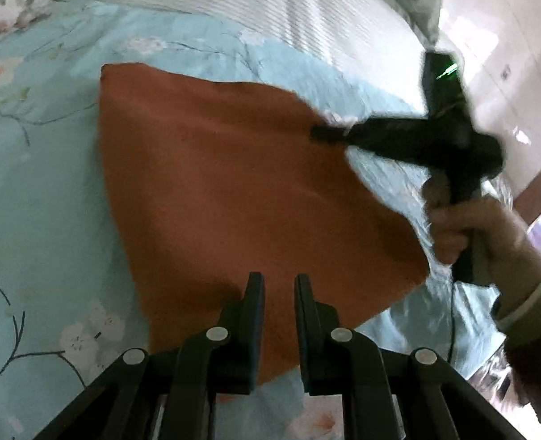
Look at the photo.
In this image, the depth of the spot at column 483, row 32 is roughly 1067 millimetres.
The camera is separated from the spot at column 455, row 315 by 236 millimetres.
The real-world distance between the spot at column 483, row 32 and the spot at column 265, row 210 is approximately 2039 millimetres.
